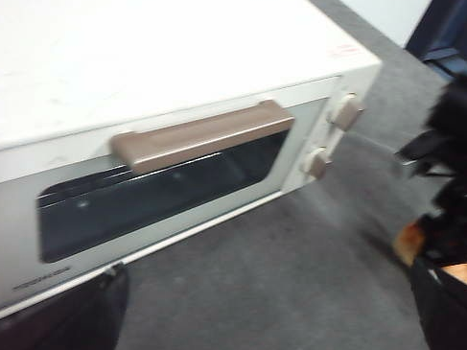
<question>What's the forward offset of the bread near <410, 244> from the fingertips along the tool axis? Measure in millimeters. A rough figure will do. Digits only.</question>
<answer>332</answer>
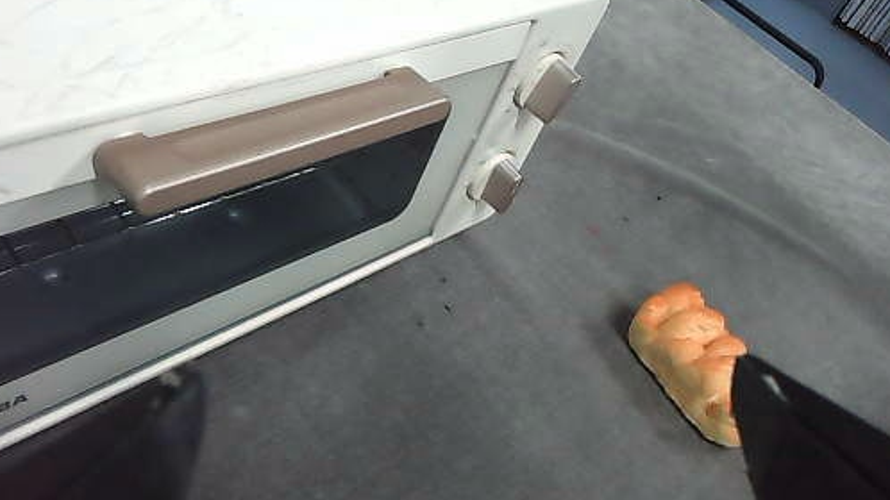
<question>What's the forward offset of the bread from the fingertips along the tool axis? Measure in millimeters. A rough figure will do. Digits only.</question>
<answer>329</answer>
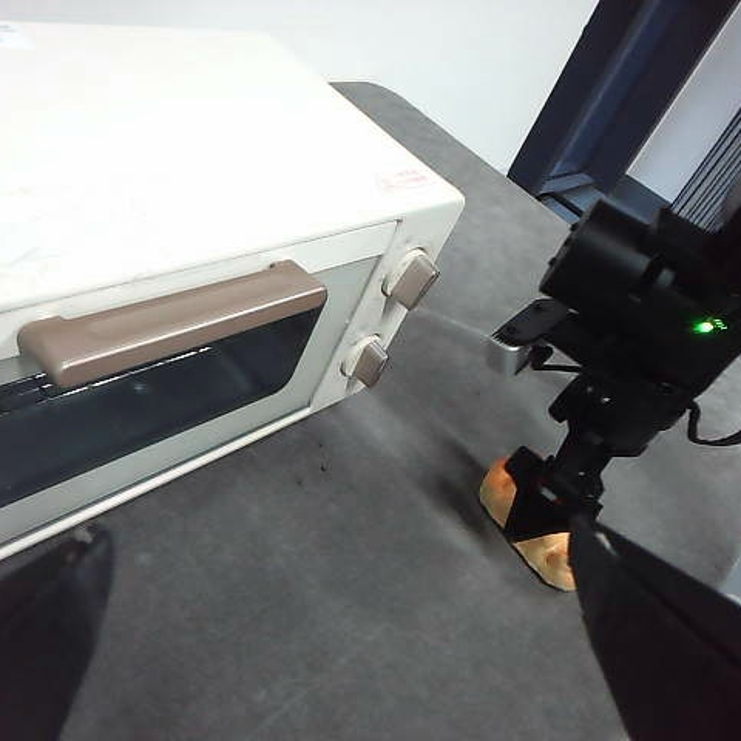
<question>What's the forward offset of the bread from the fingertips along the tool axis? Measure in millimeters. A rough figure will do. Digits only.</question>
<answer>313</answer>
